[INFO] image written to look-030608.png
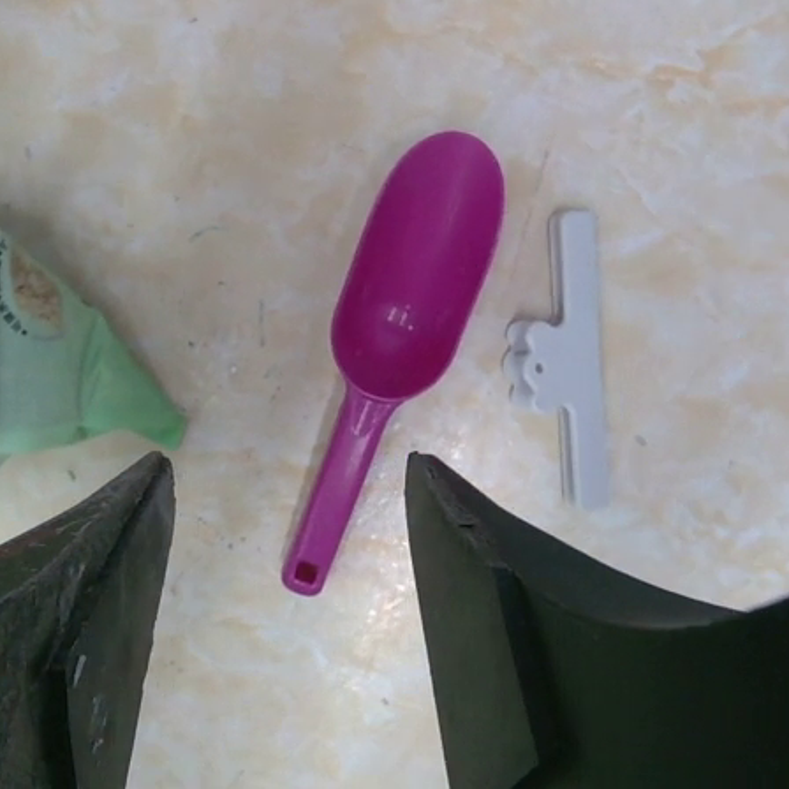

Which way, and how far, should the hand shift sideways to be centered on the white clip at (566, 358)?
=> Right 130 millimetres
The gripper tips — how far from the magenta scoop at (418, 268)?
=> 188 millimetres
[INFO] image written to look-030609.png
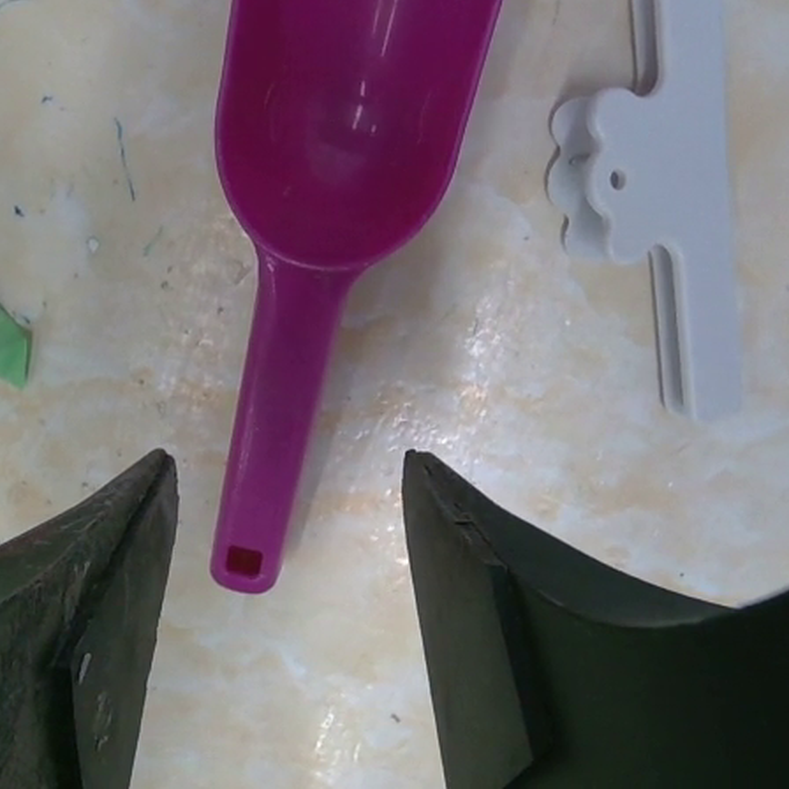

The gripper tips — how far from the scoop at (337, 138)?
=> 88 millimetres
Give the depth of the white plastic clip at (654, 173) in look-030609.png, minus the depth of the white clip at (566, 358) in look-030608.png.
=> -156 millimetres
